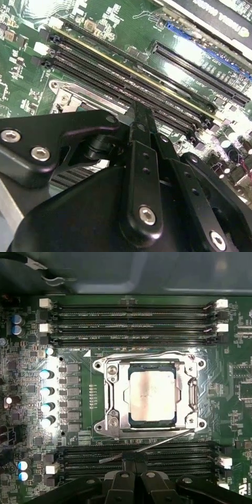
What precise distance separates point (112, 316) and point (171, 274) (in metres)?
0.060

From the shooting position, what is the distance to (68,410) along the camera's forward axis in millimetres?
184

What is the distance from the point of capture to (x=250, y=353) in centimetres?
20.0

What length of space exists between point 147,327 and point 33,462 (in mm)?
160

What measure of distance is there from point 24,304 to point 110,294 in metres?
0.078

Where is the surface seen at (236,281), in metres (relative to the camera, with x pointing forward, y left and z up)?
(0.174, -0.092, 0.080)

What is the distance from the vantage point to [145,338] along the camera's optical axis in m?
0.191

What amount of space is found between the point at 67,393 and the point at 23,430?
54 millimetres

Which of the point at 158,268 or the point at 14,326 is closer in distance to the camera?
the point at 158,268

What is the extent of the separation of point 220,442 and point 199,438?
2.2cm

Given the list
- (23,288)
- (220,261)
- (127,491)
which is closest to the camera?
(127,491)

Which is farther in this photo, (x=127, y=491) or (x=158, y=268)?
(x=158, y=268)

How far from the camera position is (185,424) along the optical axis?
0.620ft

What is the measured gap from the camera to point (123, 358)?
0.186m

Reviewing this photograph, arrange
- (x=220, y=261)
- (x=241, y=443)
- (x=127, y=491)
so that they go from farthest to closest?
(x=241, y=443) → (x=220, y=261) → (x=127, y=491)

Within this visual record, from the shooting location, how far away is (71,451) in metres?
0.183

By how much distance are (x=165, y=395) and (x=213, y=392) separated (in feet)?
0.159

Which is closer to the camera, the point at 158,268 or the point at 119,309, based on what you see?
the point at 158,268

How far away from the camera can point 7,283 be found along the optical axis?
0.162 metres

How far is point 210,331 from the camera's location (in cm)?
18.8

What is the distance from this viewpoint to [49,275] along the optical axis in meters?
0.159

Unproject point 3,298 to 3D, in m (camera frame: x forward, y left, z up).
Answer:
(0.167, 0.100, 0.065)

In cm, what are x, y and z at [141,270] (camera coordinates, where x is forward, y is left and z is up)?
(15.4, -1.1, 8.0)
